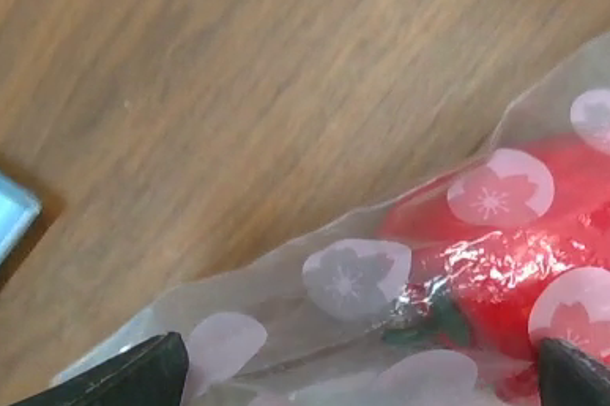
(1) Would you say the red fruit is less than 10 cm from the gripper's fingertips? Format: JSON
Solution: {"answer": true}
